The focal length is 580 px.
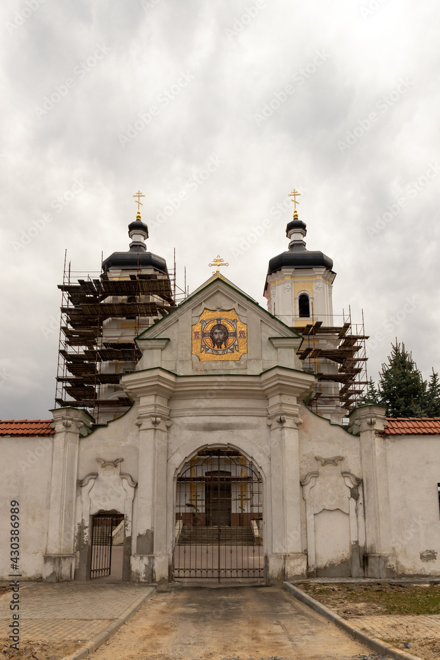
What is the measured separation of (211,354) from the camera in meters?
17.0

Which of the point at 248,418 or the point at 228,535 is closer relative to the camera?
the point at 248,418

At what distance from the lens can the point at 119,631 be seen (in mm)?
9828

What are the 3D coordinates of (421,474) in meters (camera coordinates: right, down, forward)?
(5.55, 3.96, 15.99)

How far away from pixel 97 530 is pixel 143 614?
14562 millimetres

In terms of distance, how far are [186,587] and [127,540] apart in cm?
202

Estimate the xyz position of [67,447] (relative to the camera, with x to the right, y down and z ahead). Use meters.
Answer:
(-4.22, 3.24, 16.12)

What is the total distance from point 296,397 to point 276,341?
5.73 feet

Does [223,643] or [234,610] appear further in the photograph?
[234,610]

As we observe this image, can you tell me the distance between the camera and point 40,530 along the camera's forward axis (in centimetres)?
1576

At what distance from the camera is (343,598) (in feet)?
40.8

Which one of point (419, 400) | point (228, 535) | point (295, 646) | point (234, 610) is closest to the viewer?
point (295, 646)

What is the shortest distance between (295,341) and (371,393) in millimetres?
20468

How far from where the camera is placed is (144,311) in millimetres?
34719

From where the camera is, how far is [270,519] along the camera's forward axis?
51.2 feet

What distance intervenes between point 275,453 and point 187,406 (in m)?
2.78

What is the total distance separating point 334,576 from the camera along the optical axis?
50.3 ft

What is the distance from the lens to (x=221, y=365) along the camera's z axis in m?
16.9

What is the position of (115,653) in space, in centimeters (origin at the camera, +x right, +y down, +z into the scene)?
(-152, 471, 848)

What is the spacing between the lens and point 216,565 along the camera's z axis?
20.6 metres

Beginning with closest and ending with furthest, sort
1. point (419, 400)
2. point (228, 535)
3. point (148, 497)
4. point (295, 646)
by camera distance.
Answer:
1. point (295, 646)
2. point (148, 497)
3. point (228, 535)
4. point (419, 400)

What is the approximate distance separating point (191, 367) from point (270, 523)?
15.7 ft

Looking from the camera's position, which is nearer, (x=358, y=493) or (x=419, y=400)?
(x=358, y=493)
